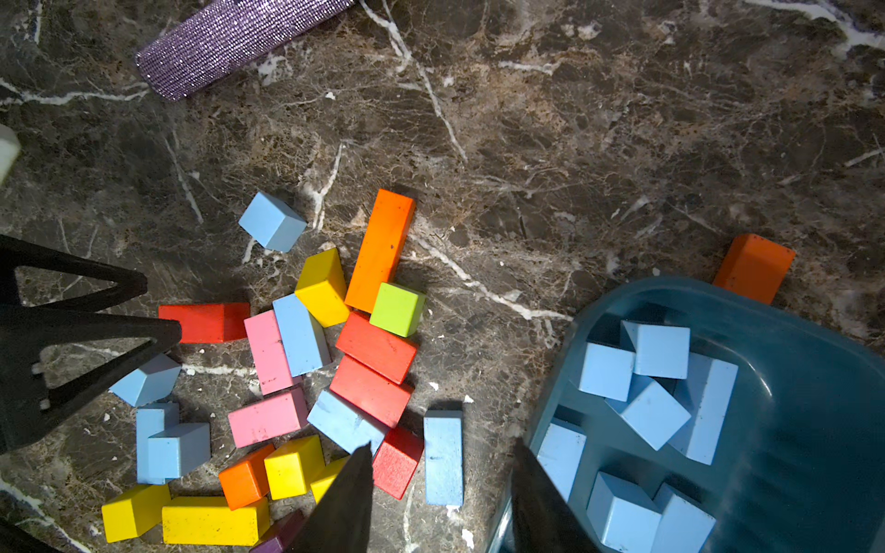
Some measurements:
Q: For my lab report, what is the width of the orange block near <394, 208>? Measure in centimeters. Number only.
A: 3.1
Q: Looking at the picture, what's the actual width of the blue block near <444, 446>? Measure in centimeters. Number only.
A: 2.8
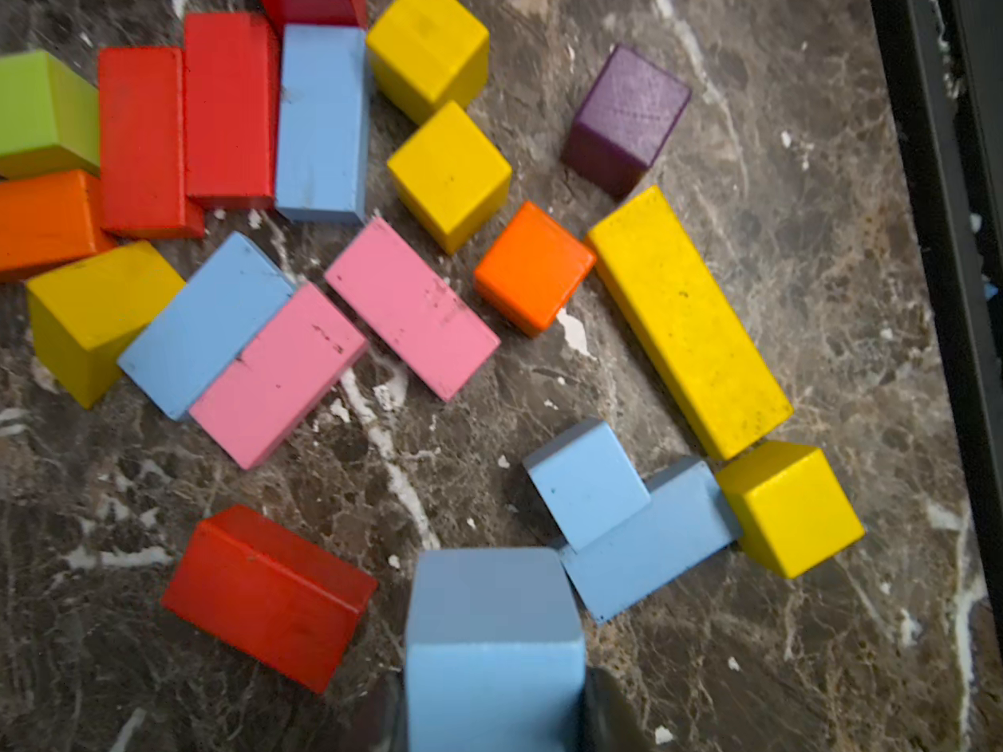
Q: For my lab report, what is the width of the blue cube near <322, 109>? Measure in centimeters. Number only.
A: 3.1
